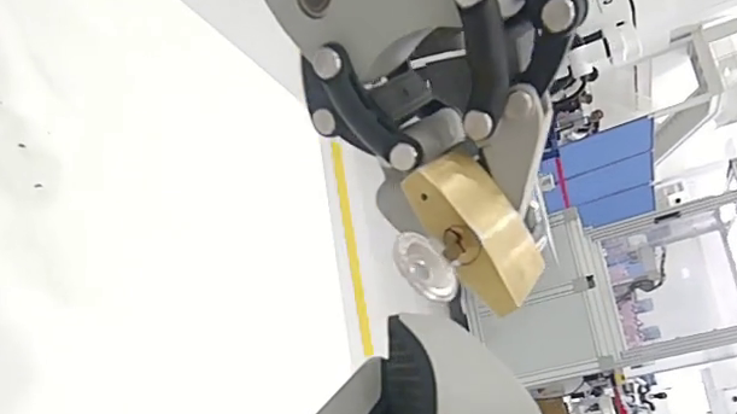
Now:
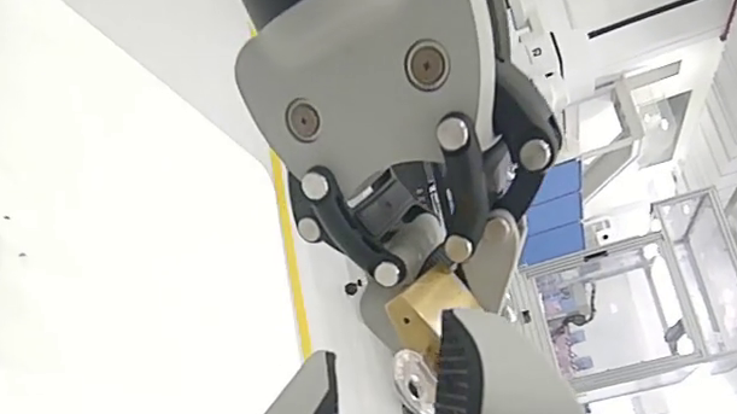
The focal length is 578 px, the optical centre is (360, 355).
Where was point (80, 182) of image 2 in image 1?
[111, 122]
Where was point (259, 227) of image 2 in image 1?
[308, 178]
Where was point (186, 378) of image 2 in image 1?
[226, 334]
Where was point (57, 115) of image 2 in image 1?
[86, 49]
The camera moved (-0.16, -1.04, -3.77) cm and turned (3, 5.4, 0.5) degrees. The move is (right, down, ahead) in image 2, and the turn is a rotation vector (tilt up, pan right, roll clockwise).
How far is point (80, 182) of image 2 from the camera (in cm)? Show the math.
In image 1: (111, 122)
Lens distortion: too large to triangulate
Depth by eye ≈ 40.2 cm
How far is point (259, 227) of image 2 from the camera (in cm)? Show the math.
In image 1: (308, 178)
Lens distortion: small
Corrected for the turn = (308, 178) rotated by (-3, -5.4, -0.5) degrees = (252, 209)
Shift in y = 209 - 227 = -18 px
Pixels from centre = 209 - 355 = -146 px
Depth = (focal length × move down - pixels from centre × move ahead) / shift = (578 × (-1.04) - (-146) × (-3.77)) / (-18) = (-601.12 - 550.42) / (-18) = -1151.54 / (-18) = 64.0 cm
